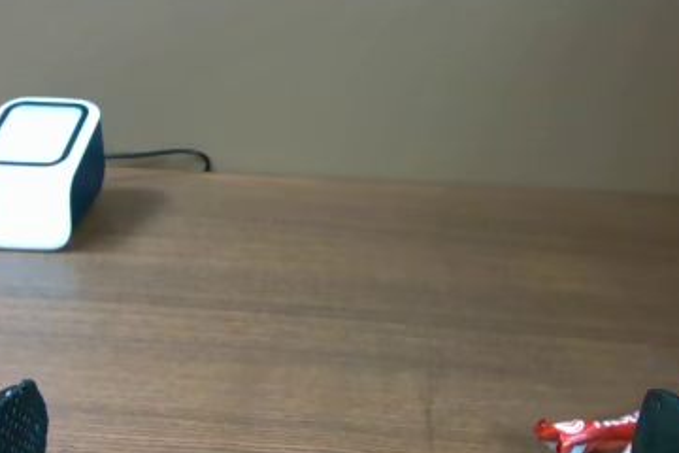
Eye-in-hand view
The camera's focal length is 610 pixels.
Centering the tool tip on the red wrapper calls for a sideways translation of 11.8 centimetres right.
Along the gripper's pointing direction, the red wrapper lies ahead of the fingertips by 15.7 centimetres.
